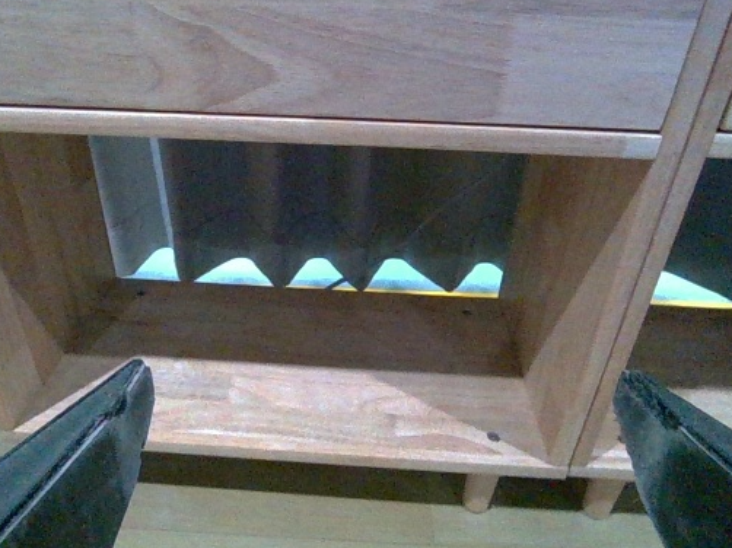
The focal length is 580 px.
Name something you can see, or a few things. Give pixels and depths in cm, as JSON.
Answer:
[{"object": "vertical post", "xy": [681, 198], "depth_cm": 42.5}]

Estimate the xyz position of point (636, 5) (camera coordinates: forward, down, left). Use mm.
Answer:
(351, -160, -161)

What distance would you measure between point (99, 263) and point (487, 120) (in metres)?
0.59

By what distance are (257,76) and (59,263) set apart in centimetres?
41.9

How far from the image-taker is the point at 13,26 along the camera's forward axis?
356 mm

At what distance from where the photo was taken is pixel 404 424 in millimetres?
633

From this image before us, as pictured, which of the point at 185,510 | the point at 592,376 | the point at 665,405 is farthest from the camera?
the point at 185,510

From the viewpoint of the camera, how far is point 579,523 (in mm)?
703

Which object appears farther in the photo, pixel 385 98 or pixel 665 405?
pixel 385 98

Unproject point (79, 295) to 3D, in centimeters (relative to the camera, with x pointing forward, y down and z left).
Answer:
(71.3, 2.7, 36.2)

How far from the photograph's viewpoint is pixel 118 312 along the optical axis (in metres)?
0.77

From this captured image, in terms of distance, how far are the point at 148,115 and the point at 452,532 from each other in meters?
0.56

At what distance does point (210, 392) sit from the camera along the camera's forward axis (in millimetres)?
658

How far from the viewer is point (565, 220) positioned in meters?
0.57

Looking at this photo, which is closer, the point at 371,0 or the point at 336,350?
the point at 371,0

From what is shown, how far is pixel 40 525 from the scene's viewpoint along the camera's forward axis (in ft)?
0.22

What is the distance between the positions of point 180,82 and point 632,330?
1.330 ft

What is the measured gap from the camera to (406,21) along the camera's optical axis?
1.169 feet
